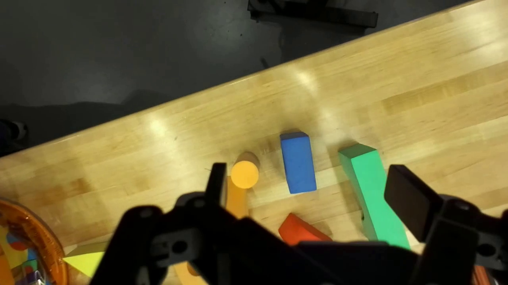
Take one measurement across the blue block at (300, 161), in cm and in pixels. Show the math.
True size ≈ 3.7 cm
Opposite edges: (284, 164), (312, 160)
Size in pixels = √((312 - 284)² + (164 - 160)²) = 28 px
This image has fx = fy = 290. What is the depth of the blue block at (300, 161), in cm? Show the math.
Depth = focal length × true size / size in pixels = 290 × 3.7 / 28 = 38.3 cm
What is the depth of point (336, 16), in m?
1.37
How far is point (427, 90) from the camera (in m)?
0.44
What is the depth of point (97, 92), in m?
1.52
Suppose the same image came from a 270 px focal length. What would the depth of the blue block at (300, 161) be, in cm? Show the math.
Depth = focal length × true size / size in pixels = 270 × 3.7 / 28 = 35.7 cm
